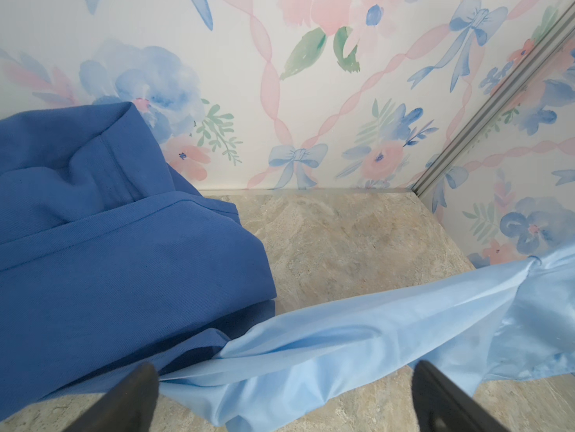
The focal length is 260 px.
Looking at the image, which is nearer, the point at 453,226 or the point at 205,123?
the point at 205,123

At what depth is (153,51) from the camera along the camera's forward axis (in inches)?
13.50

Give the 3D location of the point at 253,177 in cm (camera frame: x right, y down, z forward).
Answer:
(-7.4, -7.7, 56.9)

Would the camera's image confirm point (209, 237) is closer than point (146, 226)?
No

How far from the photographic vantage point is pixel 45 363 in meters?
0.213

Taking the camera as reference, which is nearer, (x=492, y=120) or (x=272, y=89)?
(x=272, y=89)

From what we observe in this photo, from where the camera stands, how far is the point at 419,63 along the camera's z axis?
532mm

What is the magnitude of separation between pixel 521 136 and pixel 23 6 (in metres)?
0.940

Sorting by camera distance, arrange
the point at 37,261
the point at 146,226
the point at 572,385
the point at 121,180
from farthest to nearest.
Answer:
the point at 572,385, the point at 121,180, the point at 146,226, the point at 37,261

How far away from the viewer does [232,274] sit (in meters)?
0.340

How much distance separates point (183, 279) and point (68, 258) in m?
0.108

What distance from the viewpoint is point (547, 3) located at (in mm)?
547

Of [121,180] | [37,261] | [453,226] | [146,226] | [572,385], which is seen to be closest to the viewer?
[37,261]

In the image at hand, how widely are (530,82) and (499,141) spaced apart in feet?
0.435

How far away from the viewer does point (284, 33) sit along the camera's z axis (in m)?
0.394

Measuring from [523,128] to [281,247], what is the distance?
672mm

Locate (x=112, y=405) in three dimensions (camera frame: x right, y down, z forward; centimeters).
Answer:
(-4.8, 4.8, 7.0)

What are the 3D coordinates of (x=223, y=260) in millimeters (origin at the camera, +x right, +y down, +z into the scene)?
(-84, 54, 339)

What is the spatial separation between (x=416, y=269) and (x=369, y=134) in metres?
0.310

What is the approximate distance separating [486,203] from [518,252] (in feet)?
0.455

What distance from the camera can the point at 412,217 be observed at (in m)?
0.736

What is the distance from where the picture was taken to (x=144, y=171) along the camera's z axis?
1.123ft

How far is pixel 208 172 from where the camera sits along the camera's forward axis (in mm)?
511
